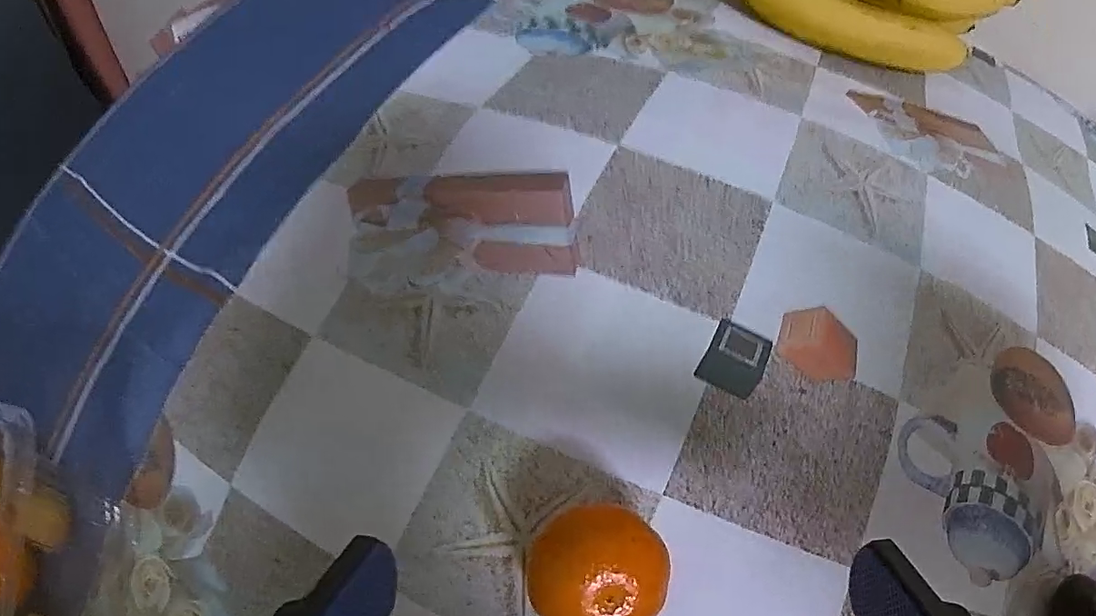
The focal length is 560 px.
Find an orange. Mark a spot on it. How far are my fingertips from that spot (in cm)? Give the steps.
Where the fingertips would meet: at (618, 522), depth: about 13.1 cm
Orange: at (599, 573), depth: about 12.6 cm
Ahead = object depth - fingertip depth = 12.6 - 13.1 = -0.5 cm
Right of the fingertips: about -0.4 cm
Down from the fingertips: about 1.2 cm
Total distance = sqrt(ahead^2 + right^2 + down^2) = sqrt((-0.5)^2 + (-0.4)^2 + 1.2^2) = 1.4 cm
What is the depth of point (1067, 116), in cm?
27.2
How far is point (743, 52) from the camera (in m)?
0.25
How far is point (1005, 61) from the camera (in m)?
0.29
